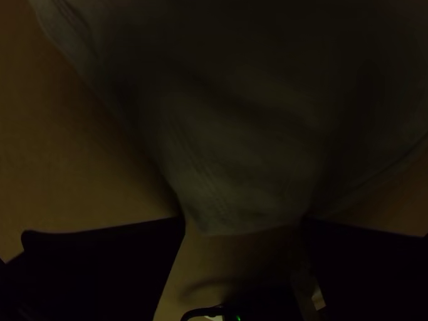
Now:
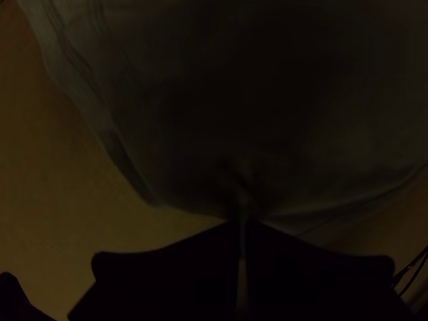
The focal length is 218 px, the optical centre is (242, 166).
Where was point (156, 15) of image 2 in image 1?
out of view
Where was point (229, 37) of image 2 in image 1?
out of view
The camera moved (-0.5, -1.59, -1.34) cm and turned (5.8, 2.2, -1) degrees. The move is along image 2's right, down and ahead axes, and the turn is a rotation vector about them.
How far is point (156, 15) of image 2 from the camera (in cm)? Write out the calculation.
Match in image 1: out of view, so can't triangulate
Depth ≈ 6.6 cm
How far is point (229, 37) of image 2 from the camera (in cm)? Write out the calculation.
Match in image 1: out of view, so can't triangulate
Depth ≈ 7.6 cm
